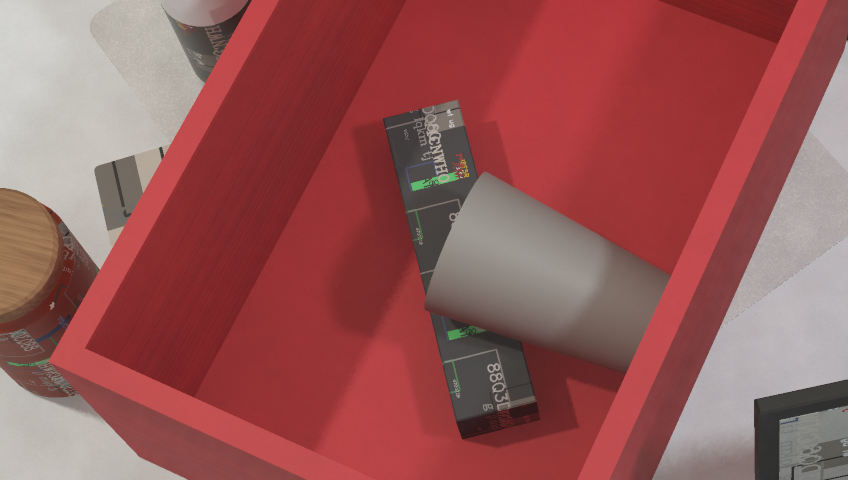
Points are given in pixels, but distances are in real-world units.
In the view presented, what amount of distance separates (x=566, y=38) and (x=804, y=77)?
19.4cm

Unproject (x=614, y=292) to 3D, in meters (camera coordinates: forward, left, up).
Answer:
(0.934, -0.095, -0.026)

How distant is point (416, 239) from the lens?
3.345ft

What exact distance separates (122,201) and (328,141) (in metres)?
0.125

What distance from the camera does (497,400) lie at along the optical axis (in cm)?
98.1

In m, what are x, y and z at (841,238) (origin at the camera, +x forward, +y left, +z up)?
(1.034, -0.230, 0.001)

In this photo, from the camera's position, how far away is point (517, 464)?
100.4 centimetres

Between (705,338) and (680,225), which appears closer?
(705,338)

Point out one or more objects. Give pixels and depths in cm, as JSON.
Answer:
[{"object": "cup", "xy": [543, 279], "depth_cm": 93.4}]

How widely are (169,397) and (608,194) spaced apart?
30.9cm

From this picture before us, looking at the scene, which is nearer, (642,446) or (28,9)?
(642,446)

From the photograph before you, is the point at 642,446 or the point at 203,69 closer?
the point at 642,446

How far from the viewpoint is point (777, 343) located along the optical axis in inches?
40.02

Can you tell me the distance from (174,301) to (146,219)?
0.073m

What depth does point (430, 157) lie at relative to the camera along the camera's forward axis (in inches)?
40.81

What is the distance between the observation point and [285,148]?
3.351 ft

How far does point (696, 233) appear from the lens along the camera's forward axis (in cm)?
86.3

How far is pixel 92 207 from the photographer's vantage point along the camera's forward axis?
1092 mm
